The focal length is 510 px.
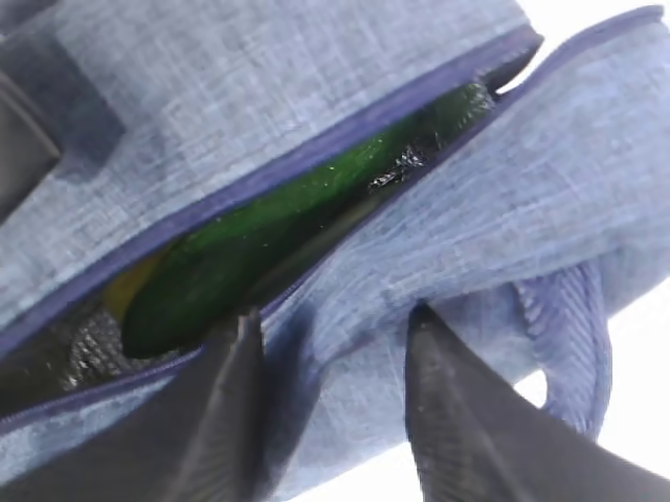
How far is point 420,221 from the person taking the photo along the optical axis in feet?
0.338

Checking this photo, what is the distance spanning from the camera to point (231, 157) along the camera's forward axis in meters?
0.099

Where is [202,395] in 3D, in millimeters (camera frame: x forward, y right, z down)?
(80, -21, 25)

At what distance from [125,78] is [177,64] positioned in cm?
1.1

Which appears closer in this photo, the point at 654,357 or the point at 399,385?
the point at 399,385

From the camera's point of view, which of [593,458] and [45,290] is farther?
[45,290]

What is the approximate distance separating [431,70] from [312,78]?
0.023m

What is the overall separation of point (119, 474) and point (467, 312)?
77 millimetres

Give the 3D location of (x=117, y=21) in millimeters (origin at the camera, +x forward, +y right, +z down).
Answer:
(103, -44, -42)

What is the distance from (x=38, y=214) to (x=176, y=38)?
4.4 centimetres

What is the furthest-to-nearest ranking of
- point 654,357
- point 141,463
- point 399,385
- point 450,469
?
point 654,357
point 399,385
point 450,469
point 141,463

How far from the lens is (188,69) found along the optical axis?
10.2 centimetres

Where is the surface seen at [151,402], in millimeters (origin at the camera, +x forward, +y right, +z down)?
(79, -28, 26)

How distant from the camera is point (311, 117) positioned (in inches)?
3.95

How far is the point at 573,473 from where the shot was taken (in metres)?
0.060

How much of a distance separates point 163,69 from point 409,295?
0.067 meters

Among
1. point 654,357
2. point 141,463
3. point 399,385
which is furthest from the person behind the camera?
point 654,357

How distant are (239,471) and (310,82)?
75 millimetres

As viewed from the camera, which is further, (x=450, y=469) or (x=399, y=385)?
(x=399, y=385)

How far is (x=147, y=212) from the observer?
100 millimetres

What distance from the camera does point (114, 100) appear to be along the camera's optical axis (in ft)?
0.332

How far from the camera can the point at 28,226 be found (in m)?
0.100

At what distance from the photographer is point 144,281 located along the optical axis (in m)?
0.114
